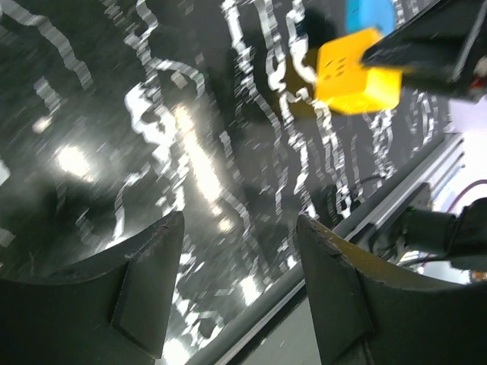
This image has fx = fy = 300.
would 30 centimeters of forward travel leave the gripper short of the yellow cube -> No
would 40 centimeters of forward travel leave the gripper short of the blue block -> No
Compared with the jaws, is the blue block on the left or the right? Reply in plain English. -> Relative to the gripper, the blue block is on the right.
